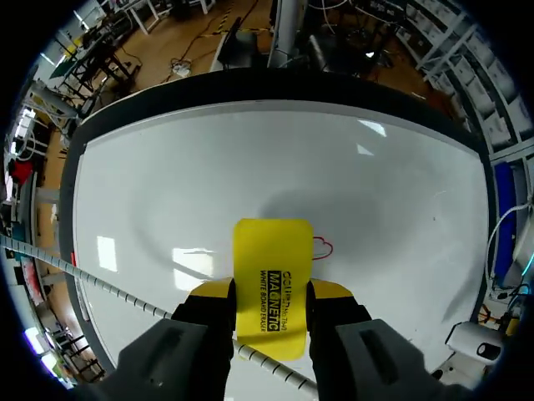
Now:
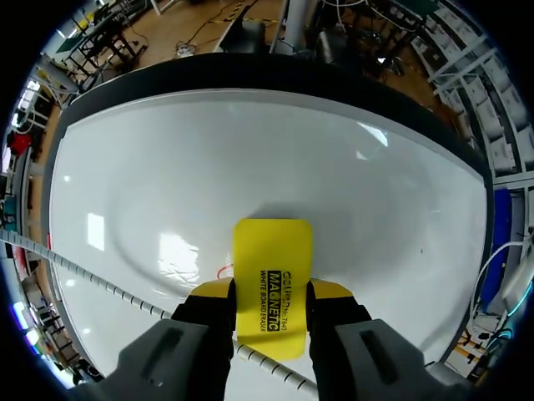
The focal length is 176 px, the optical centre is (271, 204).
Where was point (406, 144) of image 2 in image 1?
[409, 134]
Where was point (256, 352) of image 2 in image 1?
moved
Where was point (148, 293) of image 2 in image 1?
hidden
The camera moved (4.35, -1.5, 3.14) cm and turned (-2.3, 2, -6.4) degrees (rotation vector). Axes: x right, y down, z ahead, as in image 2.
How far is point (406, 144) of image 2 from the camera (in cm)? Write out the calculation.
In image 1: (409, 134)
Lens distortion: too large to triangulate
Depth: about 14.2 cm
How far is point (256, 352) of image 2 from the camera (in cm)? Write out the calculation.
In image 1: it moved, so can't triangulate
Depth: about 8.5 cm
